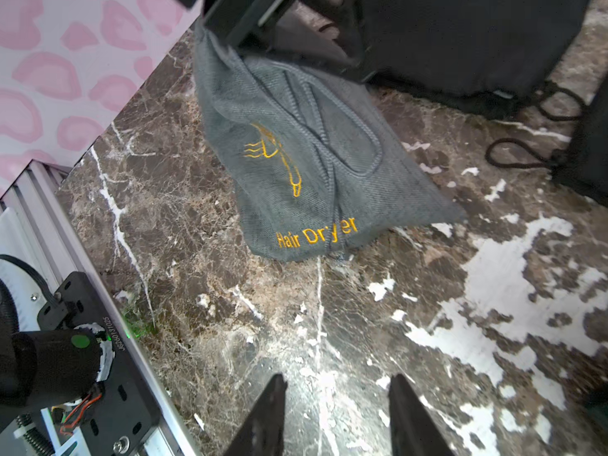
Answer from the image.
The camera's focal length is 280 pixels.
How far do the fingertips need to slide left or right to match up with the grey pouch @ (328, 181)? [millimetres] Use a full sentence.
Taken left-right from the claw, the grey pouch @ (328, 181) is located 6 millimetres left.
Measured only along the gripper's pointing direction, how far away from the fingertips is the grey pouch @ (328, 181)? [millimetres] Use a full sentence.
The forward distance from the fingertips along the approach axis to the grey pouch @ (328, 181) is 121 millimetres.
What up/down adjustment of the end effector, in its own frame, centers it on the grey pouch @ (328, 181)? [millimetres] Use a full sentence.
To bring the jaws onto the grey pouch @ (328, 181) vertically in the wrist view, the gripper should travel 31 millimetres up.
